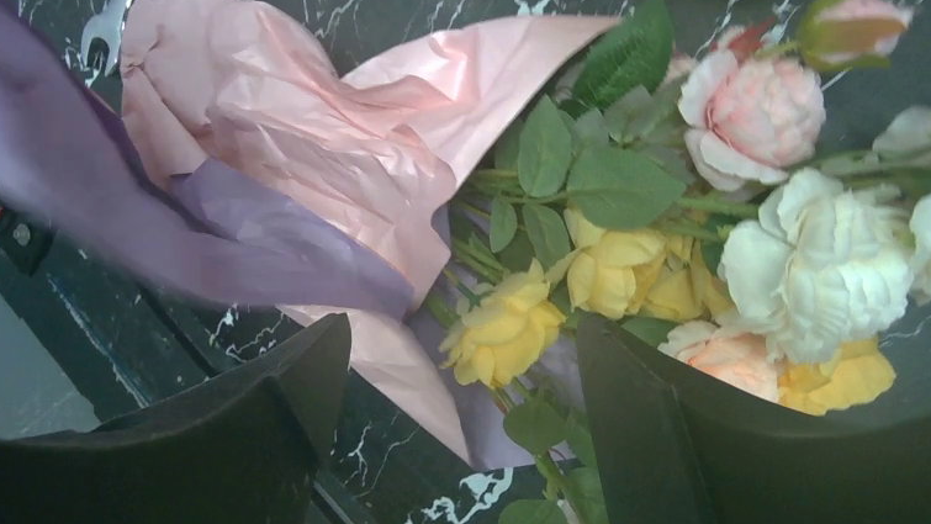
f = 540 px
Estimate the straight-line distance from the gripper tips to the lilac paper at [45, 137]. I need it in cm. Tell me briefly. approx 13.8 centimetres
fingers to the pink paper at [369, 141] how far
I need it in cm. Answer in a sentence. I estimate 15.9 centimetres.
